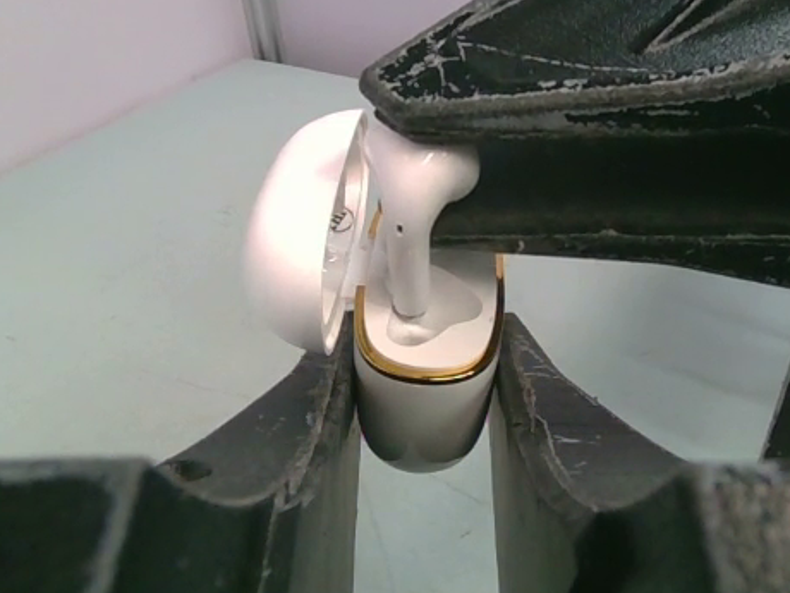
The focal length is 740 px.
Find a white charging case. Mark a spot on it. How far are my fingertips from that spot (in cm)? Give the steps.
Where the fingertips would meet: at (434, 327), depth ≈ 14.9 cm
White charging case: at (311, 246), depth ≈ 10.0 cm
Forward = object depth - fingertip depth = 10.0 - 14.9 = -4.9 cm
Right of the fingertips ≈ -1.6 cm
Down from the fingertips ≈ -1.7 cm
Distance = sqrt(forward^2 + right^2 + down^2) = sqrt((-4.9)^2 + (-1.6)^2 + (-1.7)^2) = 5.4 cm
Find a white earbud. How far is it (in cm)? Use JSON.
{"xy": [423, 176], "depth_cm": 9.6}
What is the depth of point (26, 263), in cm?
58.2
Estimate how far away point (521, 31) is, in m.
0.100
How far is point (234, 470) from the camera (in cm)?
7.3
